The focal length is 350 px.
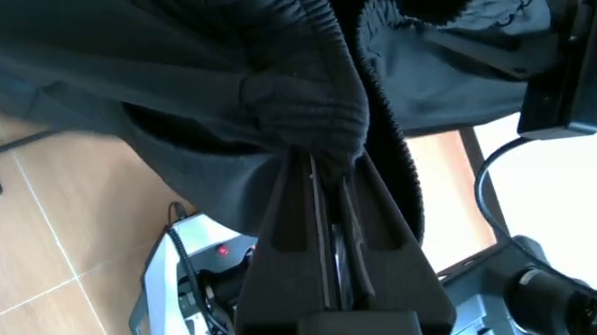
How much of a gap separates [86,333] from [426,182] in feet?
4.520

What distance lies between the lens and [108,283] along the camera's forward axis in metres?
1.123

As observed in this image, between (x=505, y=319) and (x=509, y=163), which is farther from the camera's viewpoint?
(x=509, y=163)

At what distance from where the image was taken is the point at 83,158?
1141mm

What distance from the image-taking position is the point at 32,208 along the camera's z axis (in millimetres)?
1084

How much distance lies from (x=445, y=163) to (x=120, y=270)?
4.485ft

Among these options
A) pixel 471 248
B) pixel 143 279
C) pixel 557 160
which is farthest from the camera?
pixel 471 248

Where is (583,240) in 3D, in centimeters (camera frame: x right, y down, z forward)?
(103.1, 26.4, 127.8)

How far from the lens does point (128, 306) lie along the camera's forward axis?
3.708ft

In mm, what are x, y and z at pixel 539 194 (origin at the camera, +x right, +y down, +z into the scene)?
(937, 104, 1372)

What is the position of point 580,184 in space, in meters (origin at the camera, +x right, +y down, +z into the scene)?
(0.982, 0.060, 1.228)

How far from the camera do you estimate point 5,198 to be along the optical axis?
1.065 meters

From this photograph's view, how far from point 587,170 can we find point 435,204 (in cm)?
54.6

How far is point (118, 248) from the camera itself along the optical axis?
3.759 ft

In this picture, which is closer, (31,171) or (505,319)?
(505,319)

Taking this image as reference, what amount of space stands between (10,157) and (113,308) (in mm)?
571

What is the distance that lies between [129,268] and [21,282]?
0.963ft

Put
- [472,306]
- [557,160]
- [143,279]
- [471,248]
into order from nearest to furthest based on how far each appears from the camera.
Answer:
[472,306], [143,279], [557,160], [471,248]

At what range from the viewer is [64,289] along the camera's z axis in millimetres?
1084

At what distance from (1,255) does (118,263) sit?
12.63 inches

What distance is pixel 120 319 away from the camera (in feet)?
3.679

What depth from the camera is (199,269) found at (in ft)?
3.315

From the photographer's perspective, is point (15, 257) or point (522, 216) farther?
point (522, 216)
